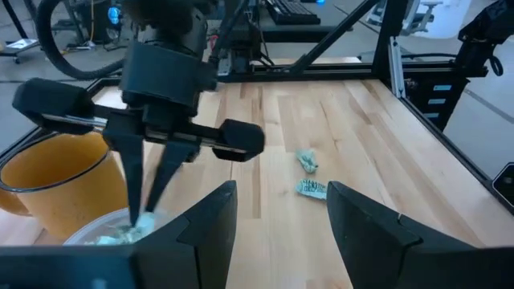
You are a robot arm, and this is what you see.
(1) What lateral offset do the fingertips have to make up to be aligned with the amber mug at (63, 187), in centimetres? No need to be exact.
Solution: Estimate: 21 centimetres to the left.
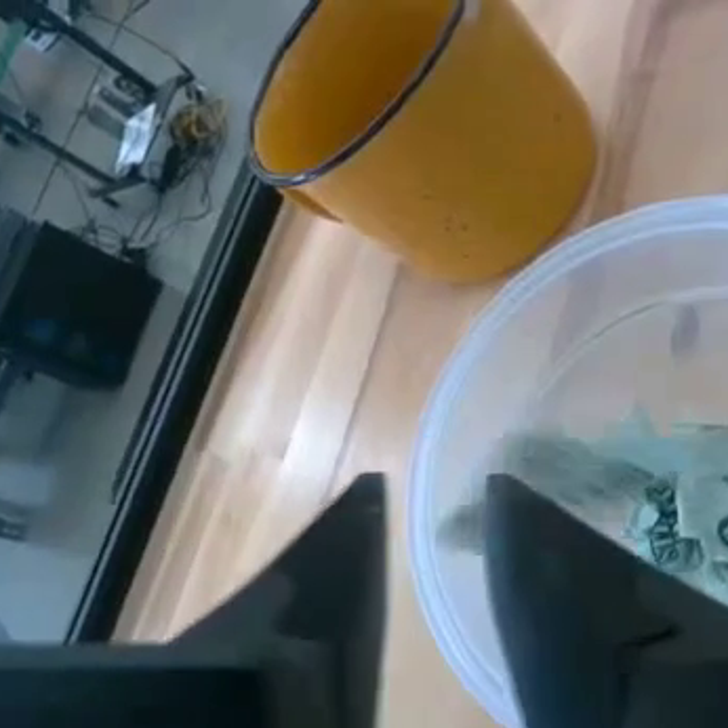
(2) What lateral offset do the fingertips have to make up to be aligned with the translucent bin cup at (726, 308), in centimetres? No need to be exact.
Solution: Estimate: 6 centimetres to the right.
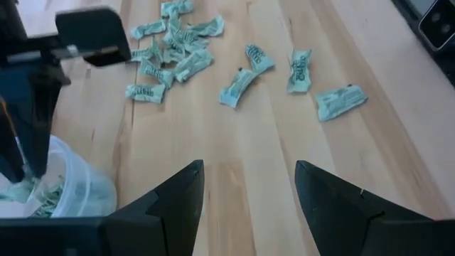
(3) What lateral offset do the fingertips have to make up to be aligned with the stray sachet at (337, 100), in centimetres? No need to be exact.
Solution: Estimate: 10 centimetres to the right.
